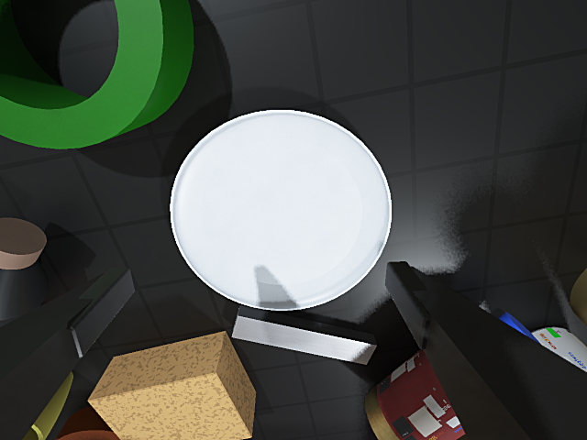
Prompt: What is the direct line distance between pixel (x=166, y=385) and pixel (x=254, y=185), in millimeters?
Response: 157mm

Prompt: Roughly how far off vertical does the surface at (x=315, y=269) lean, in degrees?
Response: 90 degrees

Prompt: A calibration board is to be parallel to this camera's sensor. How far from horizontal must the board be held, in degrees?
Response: 25 degrees

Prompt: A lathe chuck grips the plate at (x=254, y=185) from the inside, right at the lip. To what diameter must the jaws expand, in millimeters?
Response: 141mm

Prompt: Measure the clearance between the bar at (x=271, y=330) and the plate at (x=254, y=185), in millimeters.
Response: 10mm

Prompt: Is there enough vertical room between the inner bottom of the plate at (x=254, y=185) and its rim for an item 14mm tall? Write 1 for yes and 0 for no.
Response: 0

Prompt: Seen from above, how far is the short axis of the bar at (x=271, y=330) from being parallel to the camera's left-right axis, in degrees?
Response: 71 degrees

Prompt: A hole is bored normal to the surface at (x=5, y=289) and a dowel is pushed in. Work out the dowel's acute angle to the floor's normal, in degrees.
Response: 53 degrees

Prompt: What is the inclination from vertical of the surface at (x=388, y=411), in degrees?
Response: 19 degrees

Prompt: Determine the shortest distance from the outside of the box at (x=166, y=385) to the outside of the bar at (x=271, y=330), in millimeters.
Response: 8mm

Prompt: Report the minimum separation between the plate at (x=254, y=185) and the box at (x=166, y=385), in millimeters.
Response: 40mm

